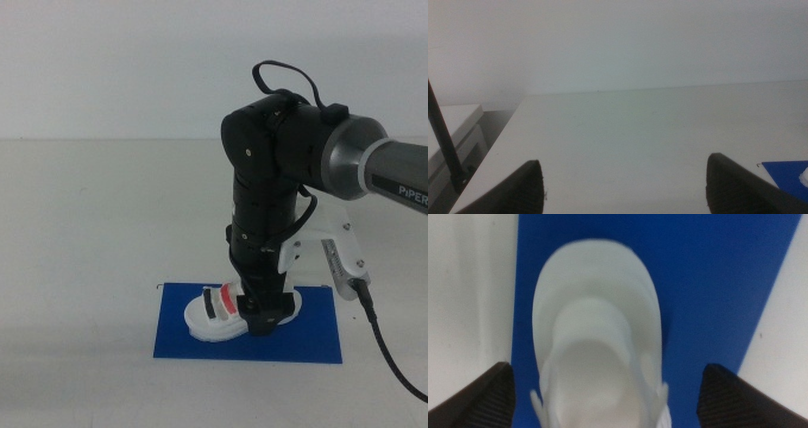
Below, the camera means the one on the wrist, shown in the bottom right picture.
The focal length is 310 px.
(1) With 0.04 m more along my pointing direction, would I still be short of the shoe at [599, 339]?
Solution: no
